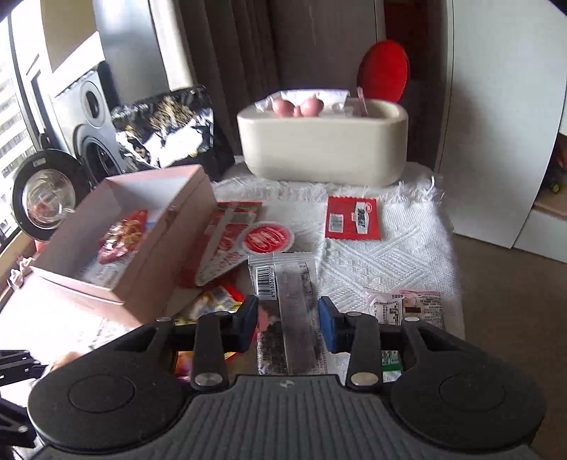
closer one (pixel column 104, row 183, pixel column 76, row 282)	Pixel column 76, row 282.
pixel column 476, row 202 depth estimate	817 mm.
depth at pixel column 467, row 191	810 mm.
depth to pixel column 349, row 301	226 mm.
pixel column 507, row 172 distance from viewpoint	669 mm.
